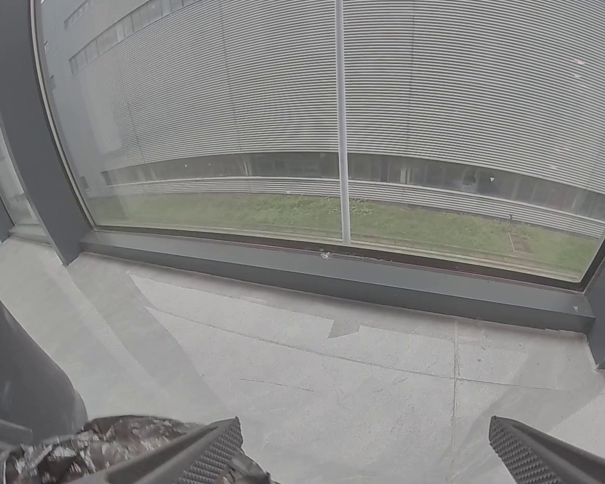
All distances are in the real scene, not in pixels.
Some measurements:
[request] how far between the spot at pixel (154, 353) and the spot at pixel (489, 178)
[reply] 23.9 in
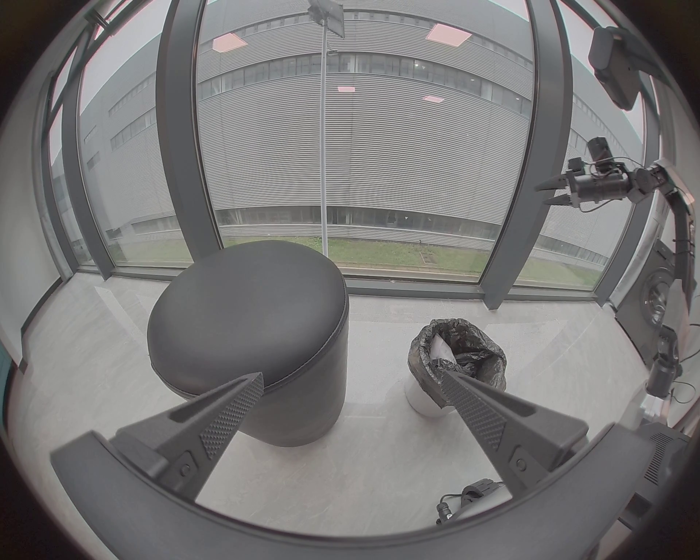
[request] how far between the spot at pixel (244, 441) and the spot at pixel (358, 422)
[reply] 13.2 in
